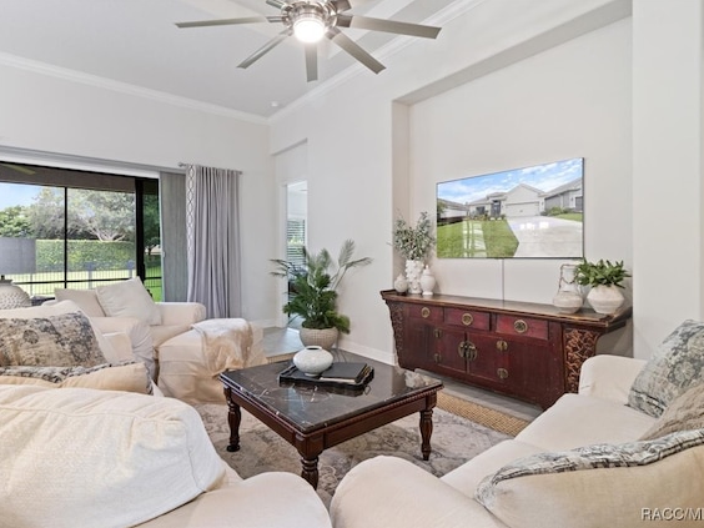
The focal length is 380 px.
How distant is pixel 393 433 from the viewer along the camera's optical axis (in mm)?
2378

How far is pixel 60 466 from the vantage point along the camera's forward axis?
60 cm

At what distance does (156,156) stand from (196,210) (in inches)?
31.9

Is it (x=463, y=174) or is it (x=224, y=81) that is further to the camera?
(x=224, y=81)

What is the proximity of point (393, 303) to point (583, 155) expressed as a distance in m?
1.93

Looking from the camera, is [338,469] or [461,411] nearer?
[338,469]

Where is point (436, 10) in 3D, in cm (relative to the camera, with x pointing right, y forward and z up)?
(71, 325, 215)

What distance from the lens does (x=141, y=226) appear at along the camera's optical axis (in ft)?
16.3

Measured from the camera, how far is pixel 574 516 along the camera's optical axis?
2.09 feet

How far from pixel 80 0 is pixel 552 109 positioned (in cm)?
385

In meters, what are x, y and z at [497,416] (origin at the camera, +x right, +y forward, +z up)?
(1.00, 2.69, -1.06)

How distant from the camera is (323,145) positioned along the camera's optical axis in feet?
15.8

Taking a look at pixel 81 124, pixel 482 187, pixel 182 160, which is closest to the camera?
pixel 482 187

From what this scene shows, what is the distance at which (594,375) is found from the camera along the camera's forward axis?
1.96 meters

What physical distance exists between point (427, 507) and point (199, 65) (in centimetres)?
453

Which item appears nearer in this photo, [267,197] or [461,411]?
[461,411]

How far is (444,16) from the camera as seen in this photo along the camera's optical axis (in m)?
3.31

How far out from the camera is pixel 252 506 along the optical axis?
28.8 inches

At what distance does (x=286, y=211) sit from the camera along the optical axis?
5827mm

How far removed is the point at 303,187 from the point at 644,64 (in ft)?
14.2

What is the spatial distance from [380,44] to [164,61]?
2.25 meters

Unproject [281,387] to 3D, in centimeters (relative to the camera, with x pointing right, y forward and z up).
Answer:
(-37, 195, -64)

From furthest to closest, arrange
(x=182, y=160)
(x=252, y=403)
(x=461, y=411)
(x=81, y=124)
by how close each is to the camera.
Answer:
(x=182, y=160)
(x=81, y=124)
(x=461, y=411)
(x=252, y=403)
